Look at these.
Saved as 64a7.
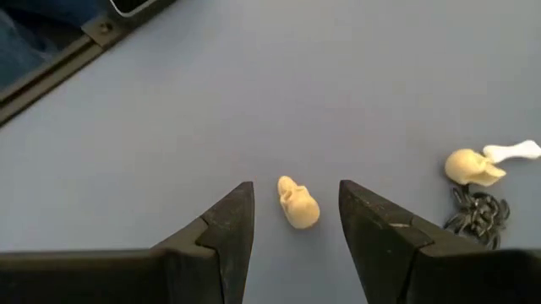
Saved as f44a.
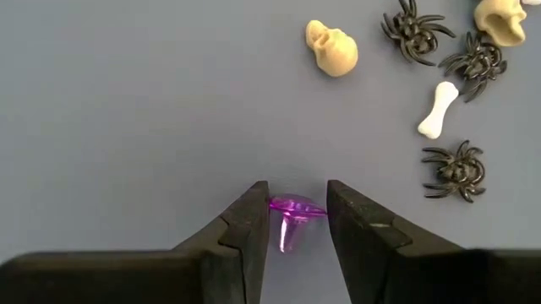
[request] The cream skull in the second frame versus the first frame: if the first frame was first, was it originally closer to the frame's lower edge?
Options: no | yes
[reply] yes
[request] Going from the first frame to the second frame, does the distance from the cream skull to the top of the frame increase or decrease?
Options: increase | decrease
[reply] decrease
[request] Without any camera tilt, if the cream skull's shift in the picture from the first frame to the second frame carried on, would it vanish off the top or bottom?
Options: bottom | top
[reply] top
